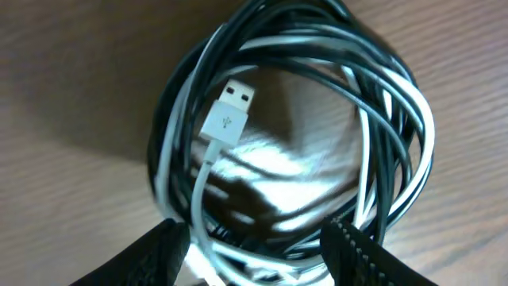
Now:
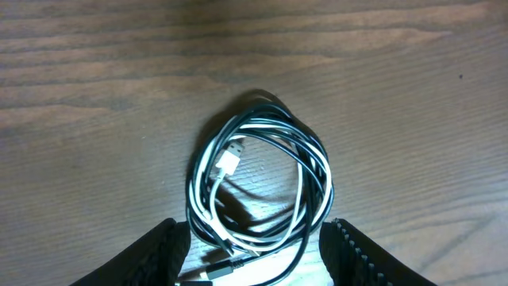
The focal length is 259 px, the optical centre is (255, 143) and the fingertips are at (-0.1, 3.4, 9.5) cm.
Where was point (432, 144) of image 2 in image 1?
out of view
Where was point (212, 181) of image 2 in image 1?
[198, 163]
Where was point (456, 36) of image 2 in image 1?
out of view
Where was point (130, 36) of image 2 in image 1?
out of view
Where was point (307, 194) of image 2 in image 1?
[379, 166]
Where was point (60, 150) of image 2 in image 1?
out of view
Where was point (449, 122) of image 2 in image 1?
out of view
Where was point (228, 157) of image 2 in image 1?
[224, 114]
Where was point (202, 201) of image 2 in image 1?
[177, 206]
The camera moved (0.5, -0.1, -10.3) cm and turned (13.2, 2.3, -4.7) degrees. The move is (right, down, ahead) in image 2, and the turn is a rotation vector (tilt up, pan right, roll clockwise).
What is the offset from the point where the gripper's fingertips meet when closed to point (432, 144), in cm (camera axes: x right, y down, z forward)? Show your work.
In image 1: out of view, so can't triangulate
Depth: about 23.3 cm
Right of the camera: about 16.1 cm
Down from the camera: about 0.1 cm
Offset = (right, down, depth) - fingertips = (16.1, 0.1, 23.3) - (-0.1, 3.4, 9.5) = (16.2, -3.3, 13.8) cm
Between the fingers? no
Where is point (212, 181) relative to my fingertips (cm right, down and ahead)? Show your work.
In image 1: (198, 163)
Lens distortion: small
Without the rotation = (198, 163) rotated by (-13.2, -2.3, 4.7) degrees = (180, 220)
Parallax in y = 220 - 181 = 39 px
Pixels from centre = 220 - 143 = 77 px
Depth = (focal length * move down - pixels from centre * move ahead) / parallax = (259 * (-0.1) - 77 * (-10.3)) / 39 = (-25.9 - (-793.1)) / 39 = 767.2 / 39 = 19.7 cm
Right of the camera = (x - centre x) * depth / focal length = (212 - 255) * 19.7 / 259 = -3.3 cm
Down from the camera = (y - centre y) * depth / focal length = (181 - 143) * 19.7 / 259 = 2.9 cm
Offset = (right, down, depth) - fingertips = (-3.3, 2.9, 19.7) - (-0.1, 3.4, 9.5) = (-3.2, -0.5, 10.2) cm
Between the fingers? no
